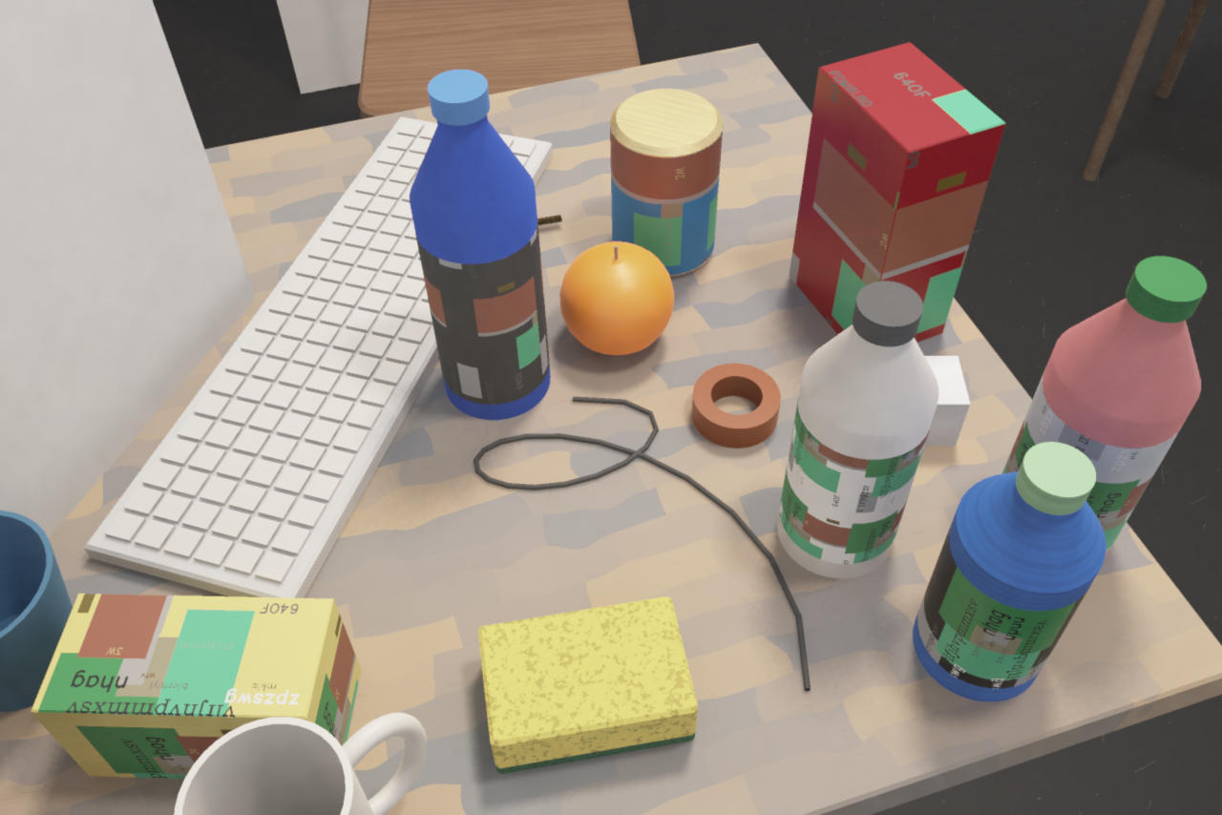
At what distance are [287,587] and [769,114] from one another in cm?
55.1

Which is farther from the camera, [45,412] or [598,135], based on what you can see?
[598,135]

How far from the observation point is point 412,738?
19.23 inches

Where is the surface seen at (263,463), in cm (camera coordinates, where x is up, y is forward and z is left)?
(-3.3, 65.4, 20.6)

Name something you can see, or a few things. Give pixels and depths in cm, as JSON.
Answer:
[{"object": "bottle", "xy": [857, 437], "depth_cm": 52.5}]

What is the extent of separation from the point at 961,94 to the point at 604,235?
0.912 ft

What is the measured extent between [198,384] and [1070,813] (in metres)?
1.23

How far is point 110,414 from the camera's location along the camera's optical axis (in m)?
0.66

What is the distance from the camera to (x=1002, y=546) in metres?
0.49

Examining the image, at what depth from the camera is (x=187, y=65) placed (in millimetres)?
2594

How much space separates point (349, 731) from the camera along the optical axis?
56.1 cm

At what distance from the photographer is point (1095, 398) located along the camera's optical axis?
0.52 meters

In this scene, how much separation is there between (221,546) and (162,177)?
0.22m

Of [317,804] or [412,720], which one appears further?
[317,804]

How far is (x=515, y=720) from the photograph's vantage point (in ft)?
1.73

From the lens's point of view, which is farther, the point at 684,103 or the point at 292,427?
the point at 684,103

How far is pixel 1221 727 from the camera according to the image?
4.869 feet

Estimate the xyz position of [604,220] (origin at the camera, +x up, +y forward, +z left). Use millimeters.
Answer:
(139, 822, 5)
